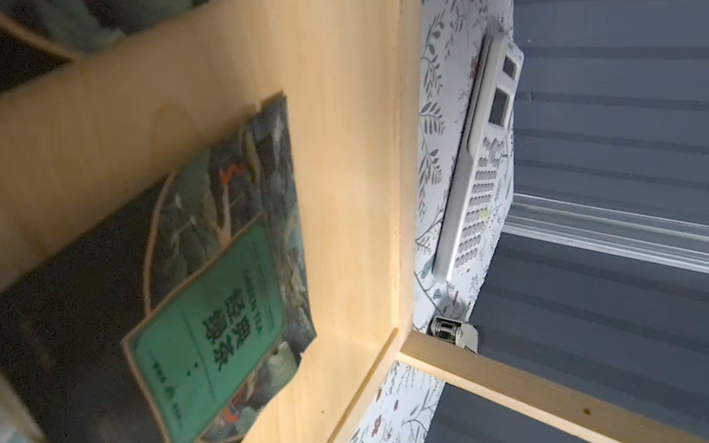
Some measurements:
Input: Between the spot at pixel (642, 71) and the spot at pixel (670, 234), how much farther out is the latter?
Output: The additional distance from the camera to the spot at pixel (670, 234), beyond the spot at pixel (642, 71), is 155 millimeters.
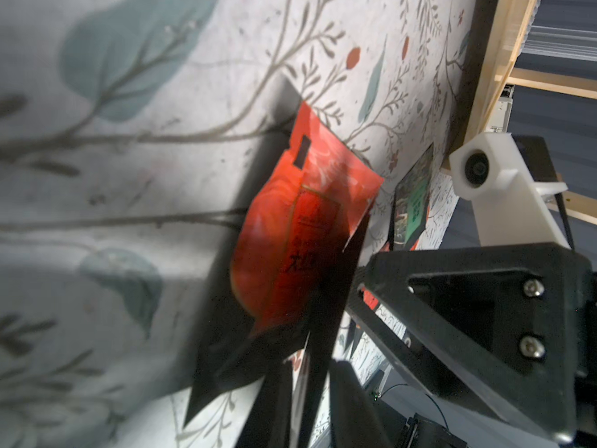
Input: Between the spot at pixel (27, 243) and the spot at pixel (590, 339), how much farther out is the latter?
Output: The additional distance from the camera to the spot at pixel (590, 339), beyond the spot at pixel (27, 243), is 74 millimeters.
